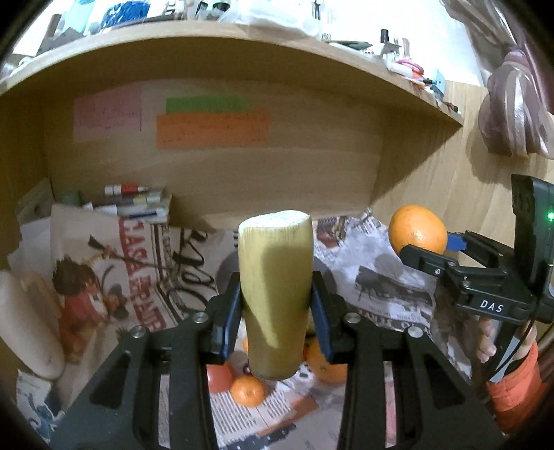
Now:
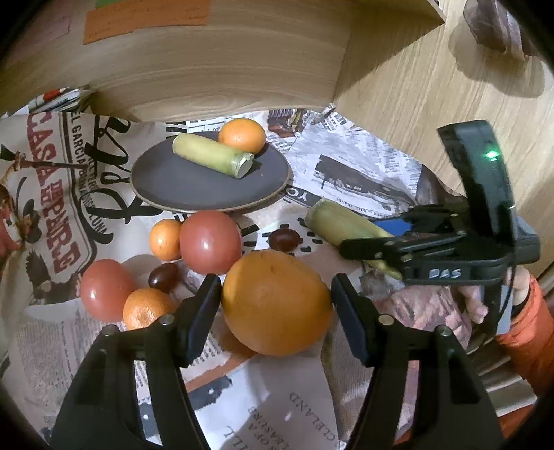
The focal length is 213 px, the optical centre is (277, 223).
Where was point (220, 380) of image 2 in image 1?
[289, 426]
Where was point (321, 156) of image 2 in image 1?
[360, 268]
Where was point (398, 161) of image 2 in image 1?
hidden
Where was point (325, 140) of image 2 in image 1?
[363, 246]
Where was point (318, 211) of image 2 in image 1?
hidden
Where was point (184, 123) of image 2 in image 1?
hidden
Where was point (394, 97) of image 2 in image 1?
[421, 205]
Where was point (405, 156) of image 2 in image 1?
hidden
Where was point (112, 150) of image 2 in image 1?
[192, 255]
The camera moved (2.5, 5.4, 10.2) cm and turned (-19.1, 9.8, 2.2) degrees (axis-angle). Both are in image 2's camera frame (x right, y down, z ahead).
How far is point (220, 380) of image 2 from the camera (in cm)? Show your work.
In image 1: (289, 426)
Lens distortion: too large to triangulate
Estimated depth ≈ 10.2 cm
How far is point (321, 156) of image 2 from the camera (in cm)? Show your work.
In image 1: (360, 268)
Lens distortion: too large to triangulate
Estimated depth ≈ 33.0 cm
